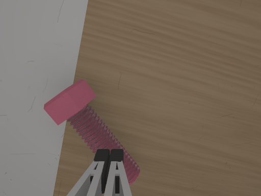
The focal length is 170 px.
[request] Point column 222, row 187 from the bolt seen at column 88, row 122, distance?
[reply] 13.6 centimetres
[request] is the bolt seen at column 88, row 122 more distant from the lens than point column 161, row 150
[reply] No
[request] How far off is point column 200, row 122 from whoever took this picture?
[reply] 14.3 centimetres
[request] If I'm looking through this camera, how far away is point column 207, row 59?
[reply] 13.1 centimetres
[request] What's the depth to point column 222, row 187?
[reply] 15.9 centimetres
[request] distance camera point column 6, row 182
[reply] 15.6 centimetres
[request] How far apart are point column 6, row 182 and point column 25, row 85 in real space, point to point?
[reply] 9.2 centimetres
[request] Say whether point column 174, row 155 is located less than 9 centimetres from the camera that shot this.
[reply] No
